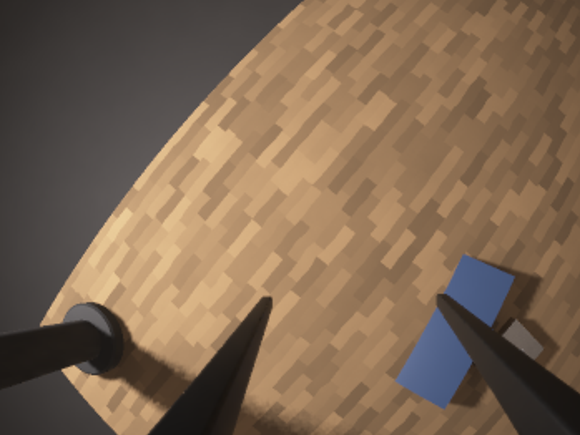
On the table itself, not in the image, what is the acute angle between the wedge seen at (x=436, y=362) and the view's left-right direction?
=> Roughly 61 degrees
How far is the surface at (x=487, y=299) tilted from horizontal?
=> Roughly 25 degrees
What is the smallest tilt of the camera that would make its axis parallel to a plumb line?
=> Roughly 11 degrees
